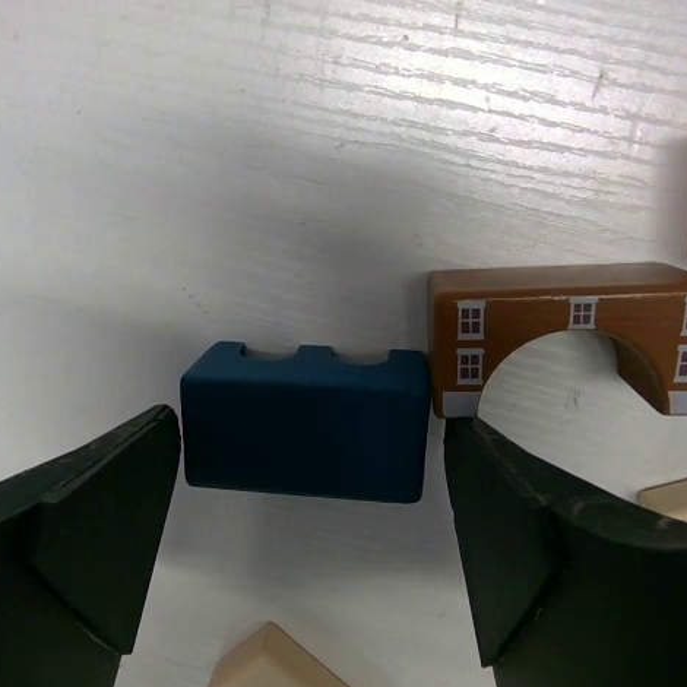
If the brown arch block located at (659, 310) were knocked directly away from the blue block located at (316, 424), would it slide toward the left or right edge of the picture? Right
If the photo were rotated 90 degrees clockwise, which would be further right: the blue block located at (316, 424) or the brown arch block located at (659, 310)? The brown arch block
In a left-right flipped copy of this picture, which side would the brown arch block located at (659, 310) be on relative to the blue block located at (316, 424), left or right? Left
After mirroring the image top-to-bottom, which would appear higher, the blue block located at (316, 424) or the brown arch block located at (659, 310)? The blue block
